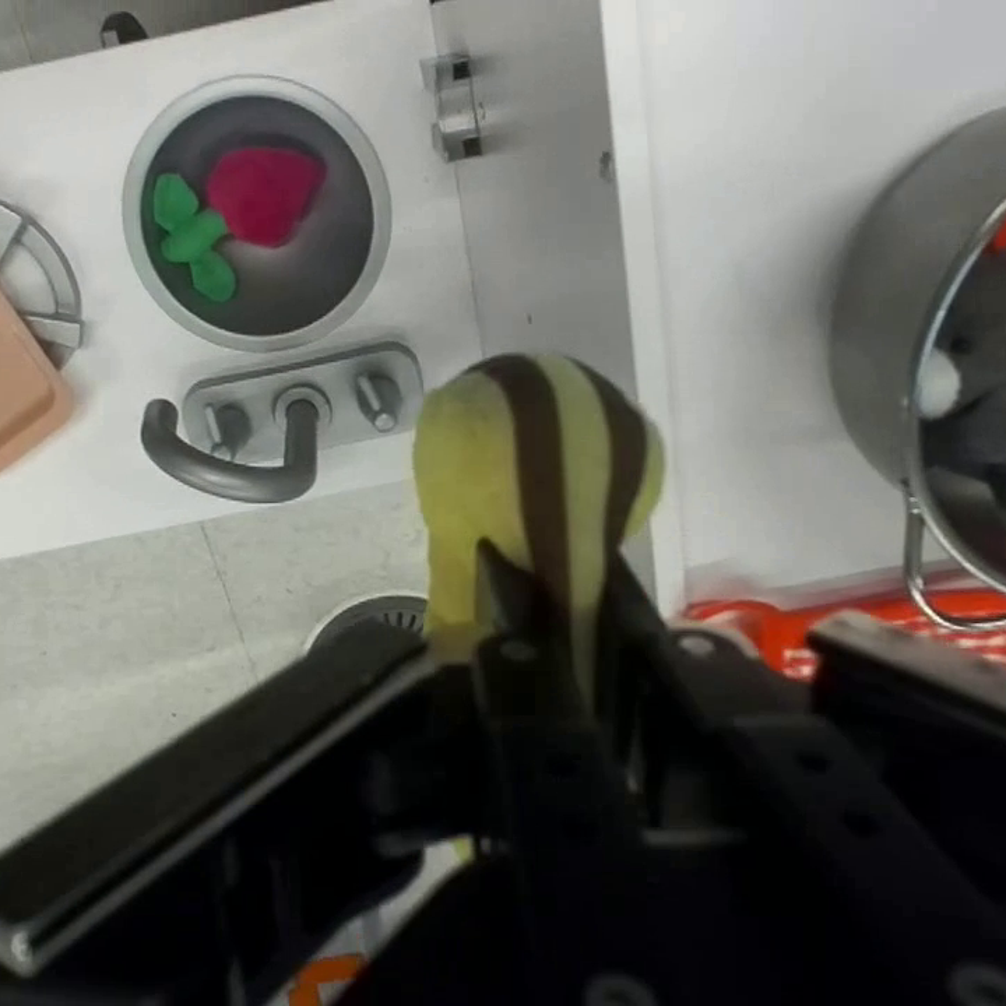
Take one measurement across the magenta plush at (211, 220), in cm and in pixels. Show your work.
True size ≈ 10.1 cm
Opposite edges: (170, 262), (284, 148)
Size in pixels = sqrt((284 - 170)^2 + (262 - 148)^2) = 161 px
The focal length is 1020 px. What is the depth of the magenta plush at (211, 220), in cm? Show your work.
Distance from the camera = focal length * true size / size in pixels = 1020 * 10.1 / 161 = 64.0 cm
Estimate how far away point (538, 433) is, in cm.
15.9
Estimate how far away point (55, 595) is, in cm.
127.0
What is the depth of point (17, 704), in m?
1.337
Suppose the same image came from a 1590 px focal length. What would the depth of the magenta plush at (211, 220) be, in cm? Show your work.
Distance from the camera = focal length * true size / size in pixels = 1590 * 10.1 / 161 = 99.7 cm
